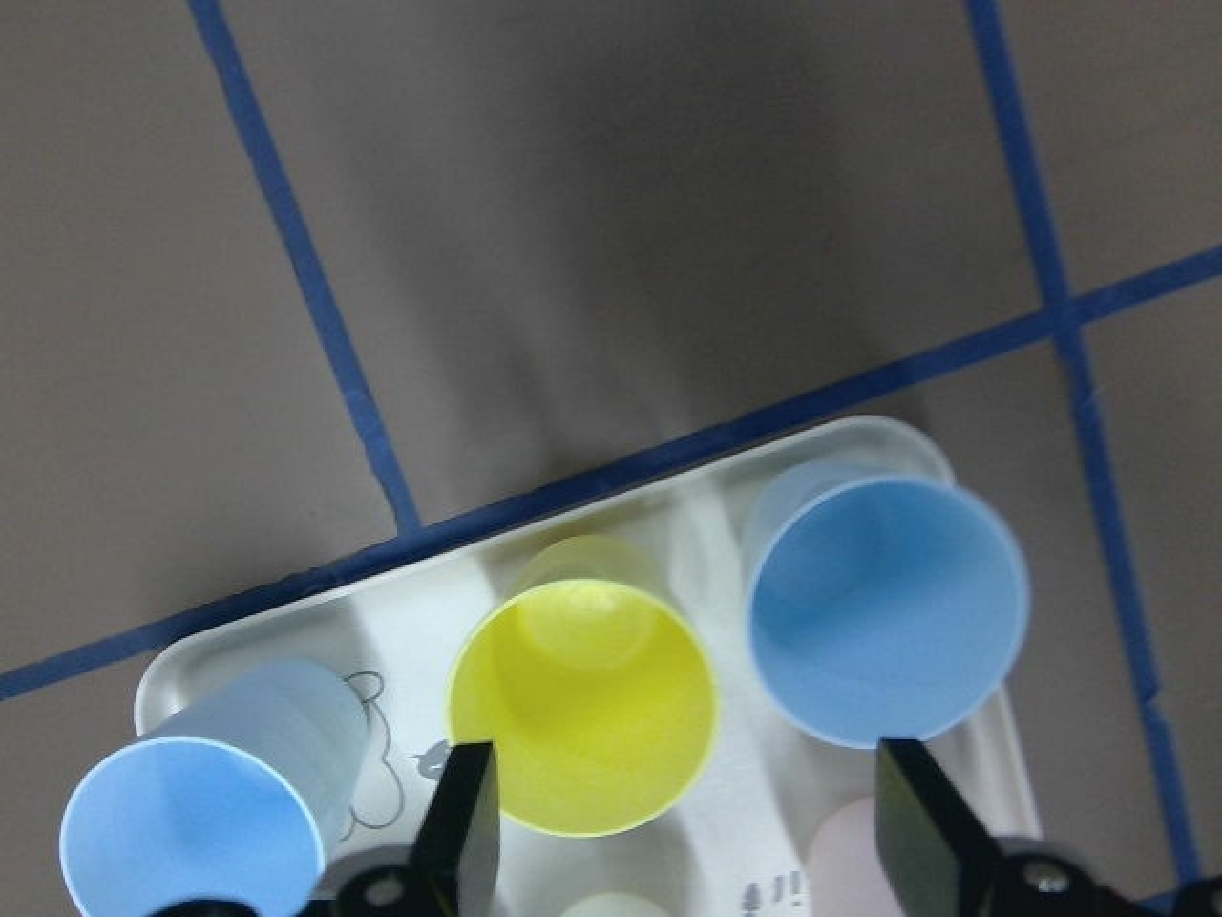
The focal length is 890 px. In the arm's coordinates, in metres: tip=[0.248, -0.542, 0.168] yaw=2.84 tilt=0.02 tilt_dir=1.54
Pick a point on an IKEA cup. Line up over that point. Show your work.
IKEA cup: pixel (888, 600)
Spot straight below the gripper: (652, 567)
Offset right in the image ≈ 0.080 m
Offset up in the image ≈ -0.010 m
Image right, in the arm's axes = (cos(yaw), sin(yaw)) = (cos(2.84), sin(2.84)) = (-0.955, 0.297)
Image up, in the arm's axes = (-sin(yaw), cos(yaw)) = (-0.297, -0.955)
Move = offset right * image right + offset up * image up = 0.080 * (-0.955, 0.297) + (-0.010) * (-0.297, -0.955) = (-0.073, 0.033) m
Goal = tip + move = (0.248, -0.542) + (-0.073, 0.033) = (0.175, -0.509) m
Distance to move = sqrt((-0.073)^2 + 0.033^2) = 0.080 m
Lined up before moving (within 0.02 m)? 0.080 >= 0.02, so no
